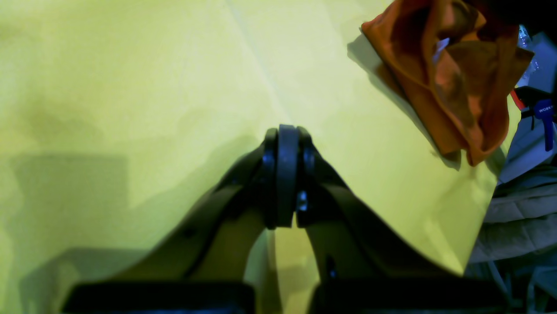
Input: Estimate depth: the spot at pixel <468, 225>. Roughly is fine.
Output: 9 in.
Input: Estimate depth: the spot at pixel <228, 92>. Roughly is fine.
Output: 5 in.
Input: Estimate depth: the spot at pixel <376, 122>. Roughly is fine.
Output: 8 in.
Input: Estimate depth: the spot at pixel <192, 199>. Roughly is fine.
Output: 4 in.
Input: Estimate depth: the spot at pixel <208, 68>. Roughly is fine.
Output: 5 in.
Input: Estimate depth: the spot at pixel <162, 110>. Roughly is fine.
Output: 5 in.
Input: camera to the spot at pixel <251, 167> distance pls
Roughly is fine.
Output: It's roughly 4 in from the lens.
